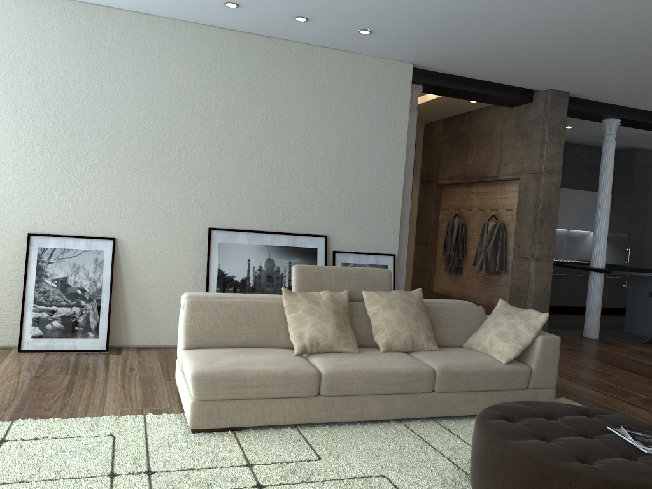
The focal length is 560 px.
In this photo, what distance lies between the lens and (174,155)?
204 inches

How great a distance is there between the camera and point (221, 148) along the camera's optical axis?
5.31m

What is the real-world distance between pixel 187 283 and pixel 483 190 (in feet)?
14.5

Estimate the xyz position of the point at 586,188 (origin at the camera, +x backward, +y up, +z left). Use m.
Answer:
(-10.15, 1.00, -4.68)

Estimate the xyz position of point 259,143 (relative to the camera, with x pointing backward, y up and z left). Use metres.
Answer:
(-5.43, 0.97, 0.64)

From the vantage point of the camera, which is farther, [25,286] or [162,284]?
[162,284]

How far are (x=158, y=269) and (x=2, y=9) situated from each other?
8.19 ft

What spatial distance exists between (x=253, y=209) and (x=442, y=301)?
2017 millimetres

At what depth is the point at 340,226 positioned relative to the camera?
18.9 feet

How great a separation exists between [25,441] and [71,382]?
43.5 inches

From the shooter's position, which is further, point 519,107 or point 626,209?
point 626,209

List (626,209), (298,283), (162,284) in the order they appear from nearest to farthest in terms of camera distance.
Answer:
(298,283)
(162,284)
(626,209)

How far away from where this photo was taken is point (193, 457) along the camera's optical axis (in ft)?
9.47

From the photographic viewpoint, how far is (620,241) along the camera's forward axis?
10.1m

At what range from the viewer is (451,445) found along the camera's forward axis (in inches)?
131

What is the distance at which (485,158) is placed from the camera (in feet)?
25.0

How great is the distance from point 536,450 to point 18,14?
16.4ft

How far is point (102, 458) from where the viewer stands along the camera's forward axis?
110 inches

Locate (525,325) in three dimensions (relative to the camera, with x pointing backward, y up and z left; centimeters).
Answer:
(-403, -58, -142)

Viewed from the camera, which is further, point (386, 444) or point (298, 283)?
point (298, 283)

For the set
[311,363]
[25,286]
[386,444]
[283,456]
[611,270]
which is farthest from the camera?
[611,270]

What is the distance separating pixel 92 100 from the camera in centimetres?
491

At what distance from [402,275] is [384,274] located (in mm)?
2203
